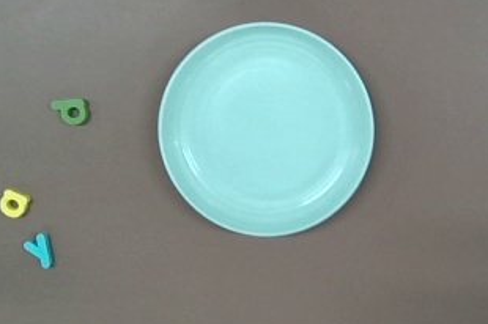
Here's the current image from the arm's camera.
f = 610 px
Tell me the width of the green plate at (268, 129) in the real world. (Unit: m)
Best guess: 0.201 meters.
